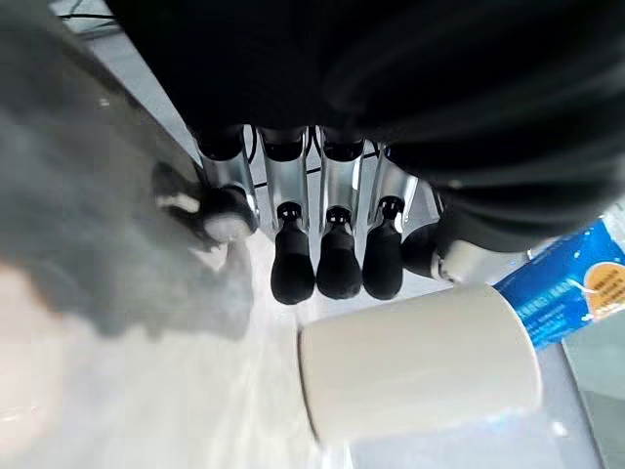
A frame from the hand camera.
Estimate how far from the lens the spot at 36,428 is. approximately 4.1 centimeters
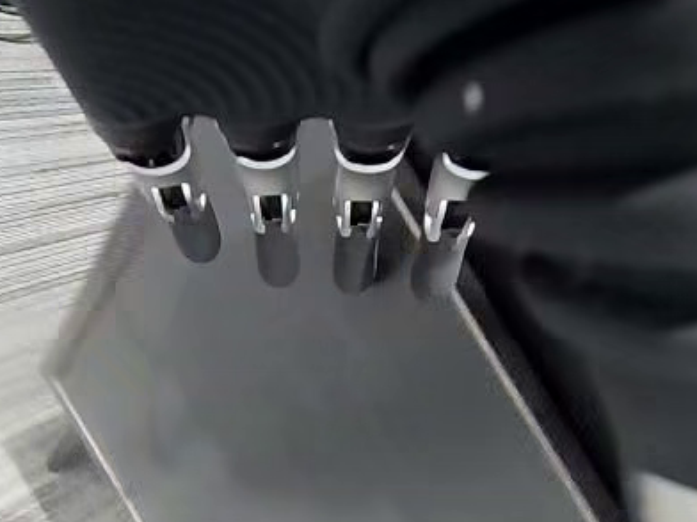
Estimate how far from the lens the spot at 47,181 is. approximately 73.9 centimeters
